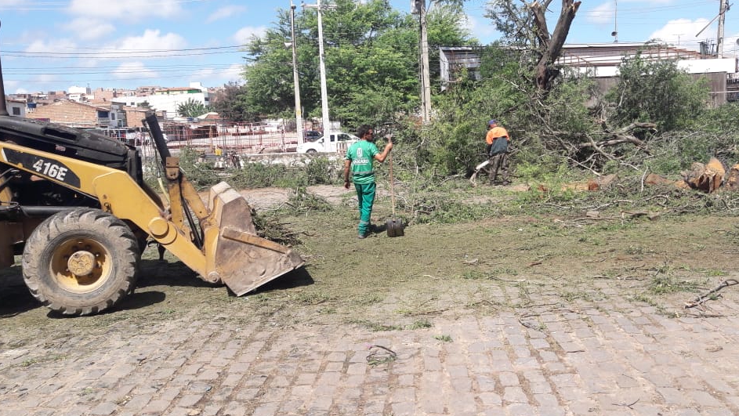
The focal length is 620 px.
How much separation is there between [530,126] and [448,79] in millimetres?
13854

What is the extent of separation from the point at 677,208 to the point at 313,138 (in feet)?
99.3

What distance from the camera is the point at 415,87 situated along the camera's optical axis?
137 ft

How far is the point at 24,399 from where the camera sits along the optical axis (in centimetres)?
419

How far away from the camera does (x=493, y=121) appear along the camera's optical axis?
1582cm

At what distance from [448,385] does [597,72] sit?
2527cm

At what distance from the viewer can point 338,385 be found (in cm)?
421

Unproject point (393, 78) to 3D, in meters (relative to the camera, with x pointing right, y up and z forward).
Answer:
(1.60, 8.79, 41.76)

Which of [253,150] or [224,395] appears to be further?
[253,150]

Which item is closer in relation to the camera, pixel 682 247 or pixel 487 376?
pixel 487 376

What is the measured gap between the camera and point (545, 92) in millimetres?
17809

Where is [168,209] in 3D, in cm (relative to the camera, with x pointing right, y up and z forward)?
(-222, -2, 685)

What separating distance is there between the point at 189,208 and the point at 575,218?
6059 mm

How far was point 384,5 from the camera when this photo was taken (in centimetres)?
4702

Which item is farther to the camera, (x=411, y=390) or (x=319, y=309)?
(x=319, y=309)

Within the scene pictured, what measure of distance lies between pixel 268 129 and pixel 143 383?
93.5ft

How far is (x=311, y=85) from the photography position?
45955 mm

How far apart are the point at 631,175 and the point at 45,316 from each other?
33.7 feet

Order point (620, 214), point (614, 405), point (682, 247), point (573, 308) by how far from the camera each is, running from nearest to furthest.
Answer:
point (614, 405) → point (573, 308) → point (682, 247) → point (620, 214)

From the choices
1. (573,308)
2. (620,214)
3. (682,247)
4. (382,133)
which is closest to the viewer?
(573,308)

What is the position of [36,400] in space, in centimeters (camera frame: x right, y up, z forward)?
(-221, -128, 416)

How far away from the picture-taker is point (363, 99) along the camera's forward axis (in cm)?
3570

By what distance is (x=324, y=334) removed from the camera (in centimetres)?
517
